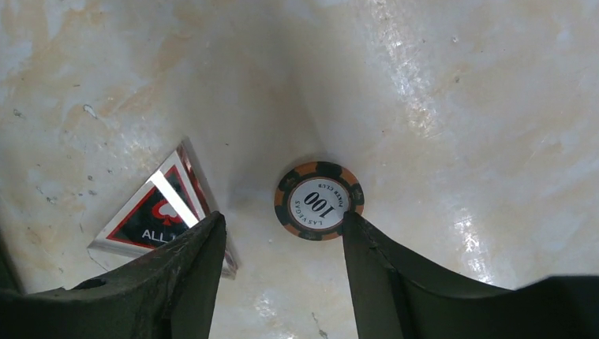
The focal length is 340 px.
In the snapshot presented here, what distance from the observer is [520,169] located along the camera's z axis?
0.148m

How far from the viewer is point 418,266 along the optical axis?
8.6cm

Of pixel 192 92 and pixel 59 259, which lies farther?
pixel 59 259

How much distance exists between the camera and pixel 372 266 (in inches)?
3.80

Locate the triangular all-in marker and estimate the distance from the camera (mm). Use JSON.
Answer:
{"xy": [161, 207], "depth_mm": 154}

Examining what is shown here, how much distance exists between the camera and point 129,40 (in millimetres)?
125

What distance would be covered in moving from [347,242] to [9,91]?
0.487 ft

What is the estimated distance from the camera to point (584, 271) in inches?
6.80

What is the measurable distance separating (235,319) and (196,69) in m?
0.135

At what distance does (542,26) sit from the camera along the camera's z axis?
12.3cm

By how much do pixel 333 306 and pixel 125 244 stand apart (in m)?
0.111

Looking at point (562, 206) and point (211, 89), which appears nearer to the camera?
point (211, 89)

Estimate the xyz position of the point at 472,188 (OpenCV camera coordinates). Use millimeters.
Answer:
(77, 8, 152)

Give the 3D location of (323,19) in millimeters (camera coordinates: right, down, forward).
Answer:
(9, -54, 122)

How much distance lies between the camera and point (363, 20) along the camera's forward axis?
0.123 m

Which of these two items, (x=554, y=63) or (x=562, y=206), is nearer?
(x=554, y=63)

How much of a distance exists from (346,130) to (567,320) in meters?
0.111

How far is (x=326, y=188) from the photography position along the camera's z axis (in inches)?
5.95
